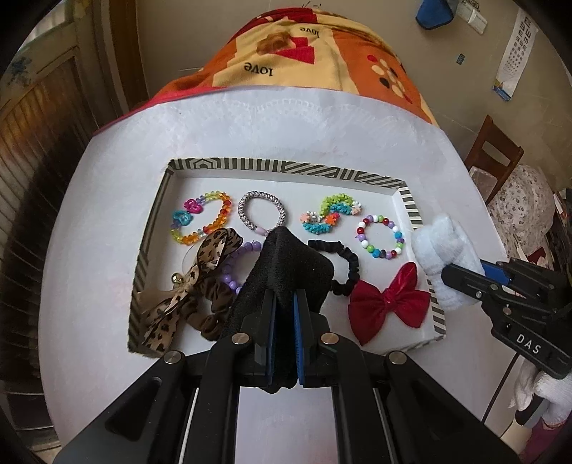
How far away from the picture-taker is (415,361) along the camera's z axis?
0.203m

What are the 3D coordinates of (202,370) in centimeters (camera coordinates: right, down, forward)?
(-3.0, 4.7, 6.5)

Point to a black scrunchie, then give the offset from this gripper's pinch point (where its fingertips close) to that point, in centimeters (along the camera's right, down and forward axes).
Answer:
[343, 264], offset (6.7, -0.6, 11.6)

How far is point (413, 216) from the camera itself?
0.877 ft

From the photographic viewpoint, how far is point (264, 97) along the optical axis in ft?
0.962

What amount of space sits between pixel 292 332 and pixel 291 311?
0.51 inches

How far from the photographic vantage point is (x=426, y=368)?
199 mm

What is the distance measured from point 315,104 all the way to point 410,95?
31.4cm

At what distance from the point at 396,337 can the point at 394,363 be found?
189 mm

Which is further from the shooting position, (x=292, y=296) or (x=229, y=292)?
(x=229, y=292)

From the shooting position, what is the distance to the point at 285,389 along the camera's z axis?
17.6cm

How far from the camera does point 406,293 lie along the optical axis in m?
0.216

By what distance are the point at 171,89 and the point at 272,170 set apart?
238 mm

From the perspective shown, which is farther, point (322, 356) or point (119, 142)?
point (119, 142)

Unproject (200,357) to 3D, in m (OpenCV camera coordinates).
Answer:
(-0.033, 0.046, 0.071)

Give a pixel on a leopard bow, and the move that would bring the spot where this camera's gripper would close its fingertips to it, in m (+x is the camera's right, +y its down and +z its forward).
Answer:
[200,278], offset (-0.080, 0.003, 0.063)

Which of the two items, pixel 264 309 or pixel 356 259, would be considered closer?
pixel 264 309

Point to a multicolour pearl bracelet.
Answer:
[381, 236]

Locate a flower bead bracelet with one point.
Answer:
[329,214]

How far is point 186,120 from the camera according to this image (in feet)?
0.885

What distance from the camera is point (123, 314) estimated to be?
17.9 centimetres

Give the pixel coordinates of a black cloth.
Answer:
[290, 268]

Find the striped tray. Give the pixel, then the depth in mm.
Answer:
[286,168], 267 mm
